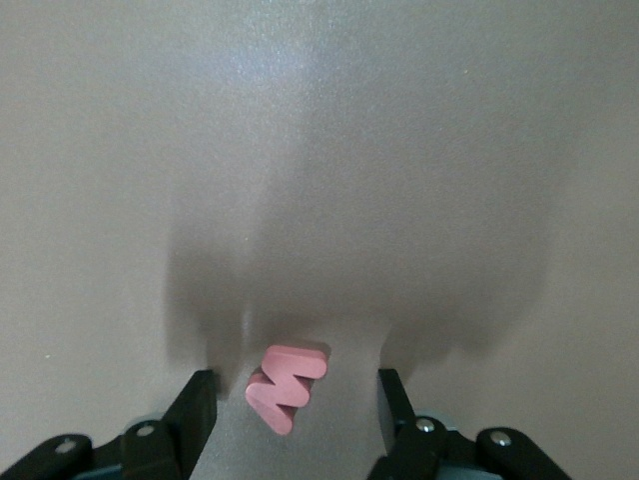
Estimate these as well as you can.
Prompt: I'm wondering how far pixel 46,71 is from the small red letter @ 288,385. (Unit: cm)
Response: 15.0 centimeters

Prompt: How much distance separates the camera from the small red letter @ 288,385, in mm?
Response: 152 millimeters

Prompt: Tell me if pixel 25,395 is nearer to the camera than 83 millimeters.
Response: no

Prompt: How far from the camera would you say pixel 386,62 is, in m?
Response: 0.144 meters

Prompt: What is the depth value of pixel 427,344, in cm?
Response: 15.9 centimeters

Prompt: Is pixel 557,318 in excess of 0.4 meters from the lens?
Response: no

